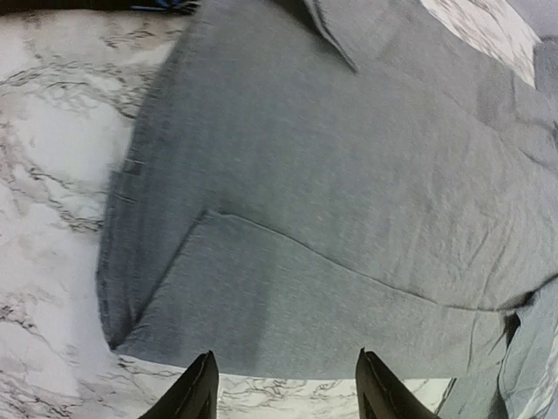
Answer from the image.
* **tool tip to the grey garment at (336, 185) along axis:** 12.2 cm
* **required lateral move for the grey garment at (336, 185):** right
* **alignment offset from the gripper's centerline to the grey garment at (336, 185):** right: 3.3 cm / up: 2.5 cm
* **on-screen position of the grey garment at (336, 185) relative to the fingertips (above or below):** above
